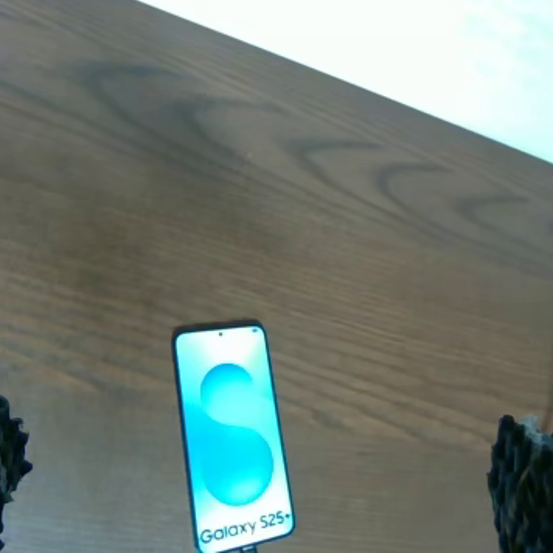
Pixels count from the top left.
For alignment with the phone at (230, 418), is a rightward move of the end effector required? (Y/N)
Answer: N
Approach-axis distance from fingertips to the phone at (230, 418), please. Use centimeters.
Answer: 22.0 cm
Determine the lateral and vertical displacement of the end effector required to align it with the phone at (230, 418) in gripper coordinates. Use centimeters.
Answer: 2.2 cm to the left / 19.1 cm down
